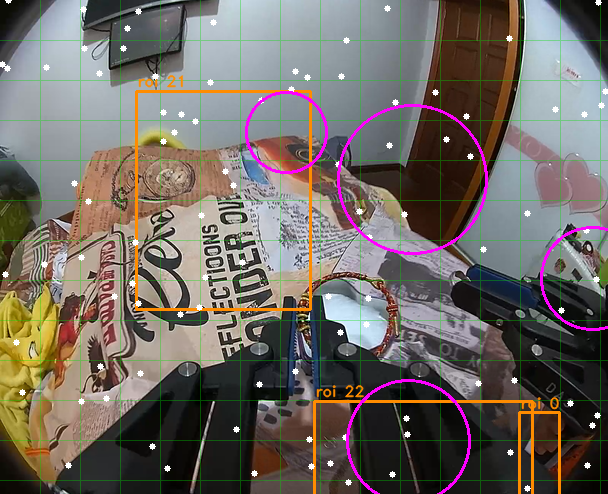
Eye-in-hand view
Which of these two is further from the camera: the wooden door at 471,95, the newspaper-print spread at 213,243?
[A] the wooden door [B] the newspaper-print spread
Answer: [A]
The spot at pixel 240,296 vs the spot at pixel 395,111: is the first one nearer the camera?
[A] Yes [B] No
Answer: [A]
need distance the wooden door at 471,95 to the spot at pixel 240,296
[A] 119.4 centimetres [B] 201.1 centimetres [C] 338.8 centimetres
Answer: [B]
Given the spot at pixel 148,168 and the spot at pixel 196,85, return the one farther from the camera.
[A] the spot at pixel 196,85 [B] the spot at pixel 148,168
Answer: [A]
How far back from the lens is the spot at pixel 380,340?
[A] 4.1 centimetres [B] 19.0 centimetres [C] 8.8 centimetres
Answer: [B]
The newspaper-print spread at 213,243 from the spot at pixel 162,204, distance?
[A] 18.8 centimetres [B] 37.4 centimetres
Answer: [A]
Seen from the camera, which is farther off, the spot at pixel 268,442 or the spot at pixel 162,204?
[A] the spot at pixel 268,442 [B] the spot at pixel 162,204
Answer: [B]
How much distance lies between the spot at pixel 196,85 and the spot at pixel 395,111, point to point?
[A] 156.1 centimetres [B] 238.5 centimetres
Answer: [A]
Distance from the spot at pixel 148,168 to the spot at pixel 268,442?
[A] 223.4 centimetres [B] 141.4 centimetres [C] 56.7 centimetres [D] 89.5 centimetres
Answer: [C]
